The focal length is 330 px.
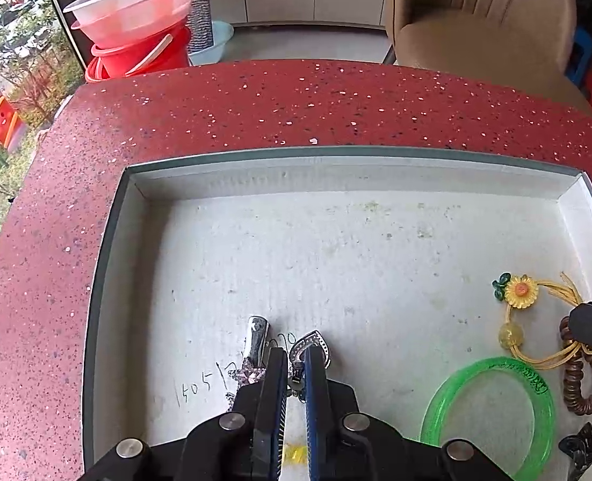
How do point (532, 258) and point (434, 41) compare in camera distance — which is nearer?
point (532, 258)

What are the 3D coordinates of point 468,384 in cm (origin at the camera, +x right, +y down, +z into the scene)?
(8.4, 6.8, 13.5)

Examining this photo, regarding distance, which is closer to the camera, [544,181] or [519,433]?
[519,433]

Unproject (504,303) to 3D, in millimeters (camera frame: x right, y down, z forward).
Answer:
(116, 33, 155)

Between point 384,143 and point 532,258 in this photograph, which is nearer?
point 532,258

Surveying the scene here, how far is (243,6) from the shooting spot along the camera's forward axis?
46.19 inches

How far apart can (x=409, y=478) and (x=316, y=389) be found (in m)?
0.04

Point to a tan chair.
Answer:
(483,12)

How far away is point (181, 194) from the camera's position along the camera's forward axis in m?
0.18

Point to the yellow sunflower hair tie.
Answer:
[519, 292]

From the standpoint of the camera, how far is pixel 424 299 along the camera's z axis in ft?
0.52

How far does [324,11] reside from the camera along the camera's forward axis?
3.910 ft

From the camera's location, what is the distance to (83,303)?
0.16 meters

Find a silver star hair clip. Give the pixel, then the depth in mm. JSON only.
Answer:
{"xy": [255, 339], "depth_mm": 142}

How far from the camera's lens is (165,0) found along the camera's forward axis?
620mm

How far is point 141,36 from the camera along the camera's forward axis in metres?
0.68

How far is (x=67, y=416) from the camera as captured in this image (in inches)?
5.12

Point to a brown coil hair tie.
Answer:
[583, 382]

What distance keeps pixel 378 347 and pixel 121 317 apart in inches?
4.95

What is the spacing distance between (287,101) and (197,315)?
16.9 cm

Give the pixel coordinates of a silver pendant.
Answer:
(313, 338)

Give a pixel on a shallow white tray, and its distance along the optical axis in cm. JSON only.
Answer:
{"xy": [348, 172], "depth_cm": 17.6}

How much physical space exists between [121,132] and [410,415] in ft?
0.89
